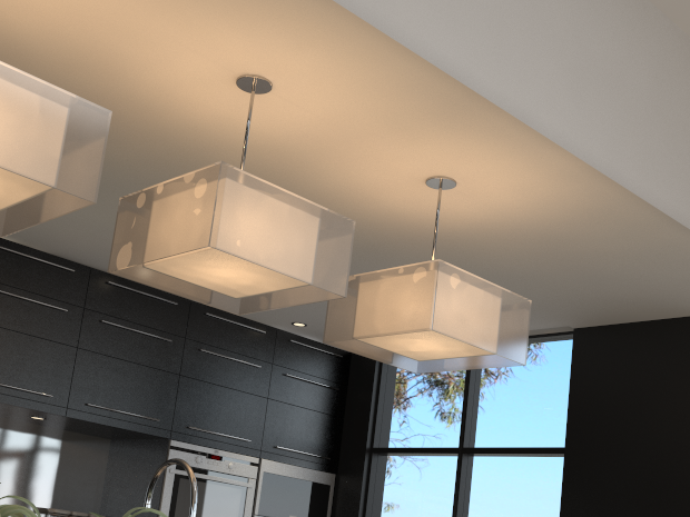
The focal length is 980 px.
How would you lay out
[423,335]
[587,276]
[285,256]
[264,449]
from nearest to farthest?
[285,256]
[423,335]
[587,276]
[264,449]

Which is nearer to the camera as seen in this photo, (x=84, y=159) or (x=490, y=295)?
(x=84, y=159)

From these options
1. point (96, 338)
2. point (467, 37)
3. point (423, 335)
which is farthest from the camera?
point (96, 338)

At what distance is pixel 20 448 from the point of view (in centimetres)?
587

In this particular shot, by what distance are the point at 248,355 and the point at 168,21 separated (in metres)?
3.61

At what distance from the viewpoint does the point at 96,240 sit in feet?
17.0

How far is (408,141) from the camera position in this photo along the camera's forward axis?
3612 mm

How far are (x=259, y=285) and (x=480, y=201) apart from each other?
49.8 inches

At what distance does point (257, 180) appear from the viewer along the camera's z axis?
2.90 metres

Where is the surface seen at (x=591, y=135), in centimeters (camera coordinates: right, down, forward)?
(88, -44, 367)

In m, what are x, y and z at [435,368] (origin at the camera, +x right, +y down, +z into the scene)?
(0.37, 0.45, 4.01)

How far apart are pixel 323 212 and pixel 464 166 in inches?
34.9

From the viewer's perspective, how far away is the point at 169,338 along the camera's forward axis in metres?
5.94

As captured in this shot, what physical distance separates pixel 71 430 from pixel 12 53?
3352mm

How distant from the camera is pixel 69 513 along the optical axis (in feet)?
19.2

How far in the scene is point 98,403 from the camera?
5.53 m

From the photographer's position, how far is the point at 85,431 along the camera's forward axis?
6.04m

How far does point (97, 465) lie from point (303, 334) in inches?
64.1

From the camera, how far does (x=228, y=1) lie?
287cm

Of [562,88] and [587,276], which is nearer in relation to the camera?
[562,88]

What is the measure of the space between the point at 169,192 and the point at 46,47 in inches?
27.7

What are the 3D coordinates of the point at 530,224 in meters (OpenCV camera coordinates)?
(0.78, -0.14, 4.25)

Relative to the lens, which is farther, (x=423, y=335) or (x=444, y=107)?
(x=423, y=335)
